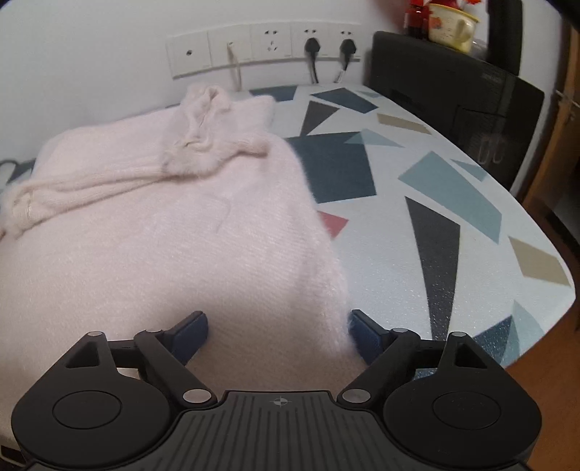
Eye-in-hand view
- More than 41 cm between the camera and point <62, 255>?
- No
- From where the camera stands, is point <74, 323> or point <136, 199> closer?
- Point <74, 323>
- I'm trying to tell which is farther from the camera, point <381, 385> or point <83, 137>.
- Point <83, 137>
- Distance of point <174, 279> from the lens? Roughly is fine.
- Approximately 18 cm
- does point <414, 116> exceed 60 cm in distance from the camera
- No
- How far off is point <83, 137> from point <74, 323>? Roughly is fine.
- Approximately 33 cm
- How far is point <174, 279> from point <381, 385>? Roughly is fine.
- Approximately 16 cm
